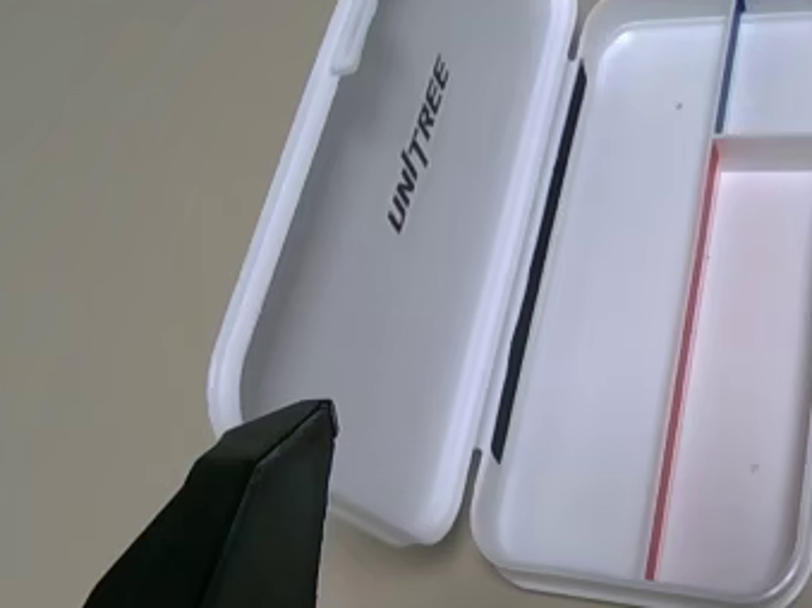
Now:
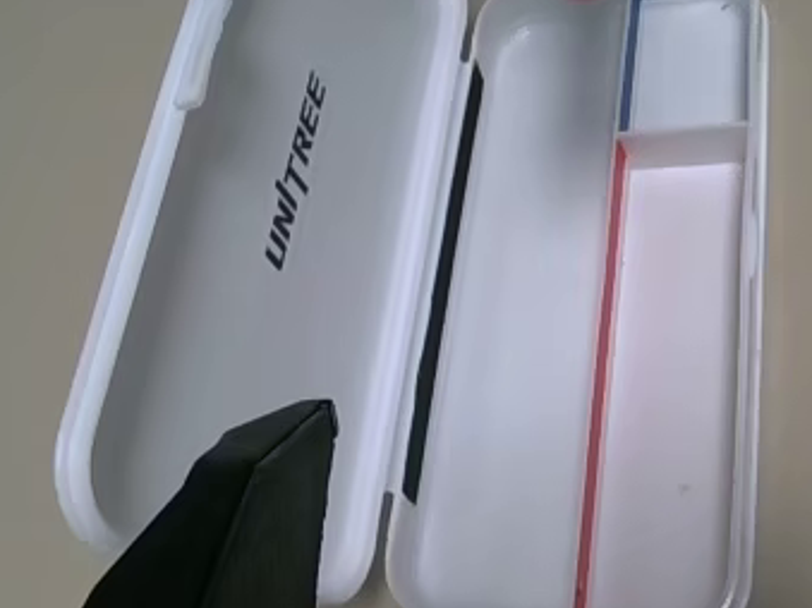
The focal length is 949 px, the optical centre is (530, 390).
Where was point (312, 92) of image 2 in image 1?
[438, 74]
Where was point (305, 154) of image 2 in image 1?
[428, 130]
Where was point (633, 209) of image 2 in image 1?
[722, 207]
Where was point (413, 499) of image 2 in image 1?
[498, 457]
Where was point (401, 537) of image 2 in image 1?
[486, 491]
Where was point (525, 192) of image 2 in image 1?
[620, 184]
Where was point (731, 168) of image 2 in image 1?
out of view
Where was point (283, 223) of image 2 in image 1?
[405, 191]
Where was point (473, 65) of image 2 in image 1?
[578, 64]
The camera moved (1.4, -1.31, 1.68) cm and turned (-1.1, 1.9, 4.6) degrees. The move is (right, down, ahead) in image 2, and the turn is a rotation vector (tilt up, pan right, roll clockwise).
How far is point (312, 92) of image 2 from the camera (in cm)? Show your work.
Same point in image 1: (438, 74)
Lens distortion: small
Corrected for the turn = (438, 74) rotated by (1.1, -1.9, -4.6) degrees = (379, 62)
Shift in x = 379 − 312 = 67 px
Pixels from centre = 379 − 530 = -151 px
Depth = (focal length × move right − pixels from centre × move ahead) ÷ shift = (949 × 1.4 − (-151) × 1.68) ÷ 67 = (1328.6 − (-253.68)) ÷ 67 = 1582.28 ÷ 67 = 23.6 cm
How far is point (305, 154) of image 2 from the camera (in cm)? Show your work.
Same point in image 1: (428, 130)
Lens distortion: small
Corrected for the turn = (428, 130) rotated by (1.1, -1.9, -4.6) degrees = (374, 120)
Shift in x = 374 − 305 = 69 px
Pixels from centre = 374 − 530 = -156 px
Depth = (focal length × move right − pixels from centre × move ahead) ÷ shift = (949 × 1.4 − (-156) × 1.68) ÷ 69 = (1328.6 − (-262.08)) ÷ 69 = 1590.68 ÷ 69 = 23.1 cm
